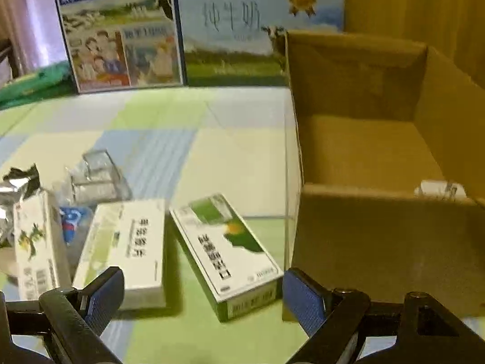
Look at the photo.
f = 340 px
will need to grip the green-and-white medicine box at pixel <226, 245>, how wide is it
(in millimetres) Close to 54 millimetres.
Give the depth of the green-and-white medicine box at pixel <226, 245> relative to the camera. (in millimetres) About 264 millimetres from the camera.
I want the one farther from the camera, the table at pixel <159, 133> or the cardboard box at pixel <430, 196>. The table is the farther one.
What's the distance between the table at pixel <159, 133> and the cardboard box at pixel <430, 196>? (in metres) They're about 0.377 metres apart.
